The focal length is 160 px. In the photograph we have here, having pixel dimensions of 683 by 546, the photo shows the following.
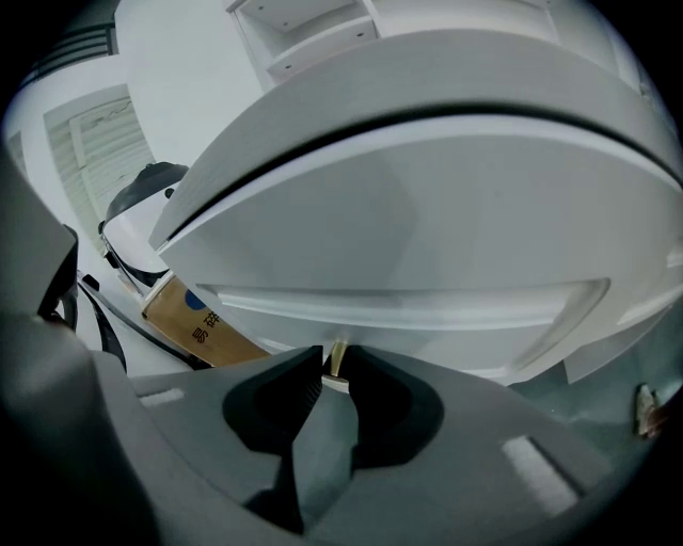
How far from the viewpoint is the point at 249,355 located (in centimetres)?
46.8

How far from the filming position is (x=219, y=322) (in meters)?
0.392

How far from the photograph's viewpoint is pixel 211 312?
37.5 cm

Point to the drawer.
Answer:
[427,224]

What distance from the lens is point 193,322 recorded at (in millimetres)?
332
